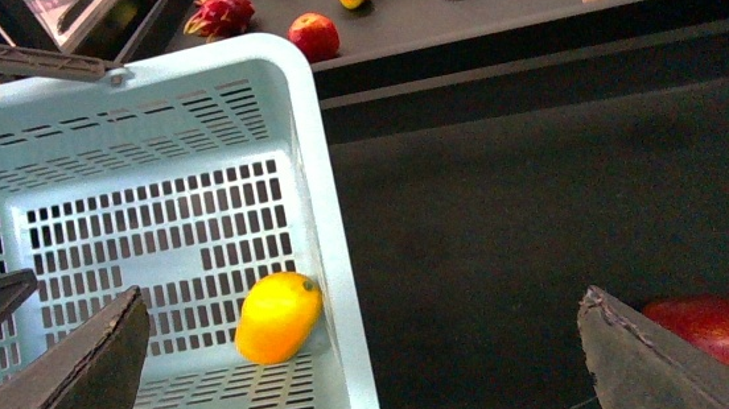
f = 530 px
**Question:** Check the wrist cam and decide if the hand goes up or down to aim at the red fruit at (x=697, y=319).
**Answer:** down

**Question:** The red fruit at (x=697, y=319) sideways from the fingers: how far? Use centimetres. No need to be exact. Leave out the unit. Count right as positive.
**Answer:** 30

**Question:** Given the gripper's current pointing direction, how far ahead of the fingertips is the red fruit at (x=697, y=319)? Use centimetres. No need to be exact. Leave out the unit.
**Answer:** 23

